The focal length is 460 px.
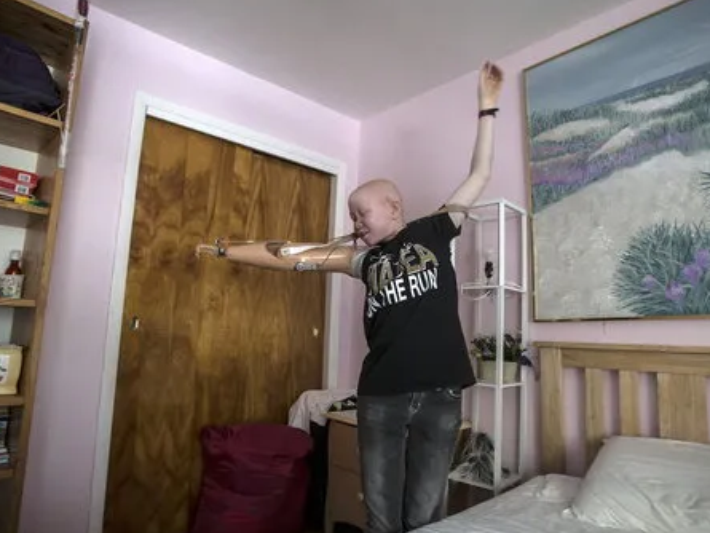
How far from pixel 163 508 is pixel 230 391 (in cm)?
60

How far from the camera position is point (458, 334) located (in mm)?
1348

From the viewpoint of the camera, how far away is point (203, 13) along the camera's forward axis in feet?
7.15

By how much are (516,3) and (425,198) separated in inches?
40.5

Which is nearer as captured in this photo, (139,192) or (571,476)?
(571,476)

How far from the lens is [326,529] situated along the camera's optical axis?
7.30ft

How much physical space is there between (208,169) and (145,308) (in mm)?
799

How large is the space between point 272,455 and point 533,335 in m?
1.31

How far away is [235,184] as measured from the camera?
262cm

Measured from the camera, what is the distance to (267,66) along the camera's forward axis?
258 centimetres

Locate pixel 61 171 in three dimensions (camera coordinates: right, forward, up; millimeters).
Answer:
(-1078, 1747, 349)

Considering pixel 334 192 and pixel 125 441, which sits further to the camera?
pixel 334 192

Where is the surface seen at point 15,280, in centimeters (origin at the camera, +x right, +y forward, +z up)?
(-124, 174, -5)

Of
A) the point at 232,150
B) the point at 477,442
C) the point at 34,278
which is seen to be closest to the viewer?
the point at 34,278

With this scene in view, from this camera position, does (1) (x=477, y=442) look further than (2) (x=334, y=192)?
No

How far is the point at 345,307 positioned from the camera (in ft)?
9.68

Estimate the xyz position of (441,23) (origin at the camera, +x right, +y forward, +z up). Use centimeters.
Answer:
(40, 214, 113)

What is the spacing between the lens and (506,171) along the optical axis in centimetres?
227

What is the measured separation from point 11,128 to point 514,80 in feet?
7.22

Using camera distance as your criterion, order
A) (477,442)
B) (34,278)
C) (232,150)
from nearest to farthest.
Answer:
(34,278) → (477,442) → (232,150)

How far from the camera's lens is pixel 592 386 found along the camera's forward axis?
1.78 meters

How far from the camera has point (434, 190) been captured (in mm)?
2576

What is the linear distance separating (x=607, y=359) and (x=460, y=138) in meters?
1.37
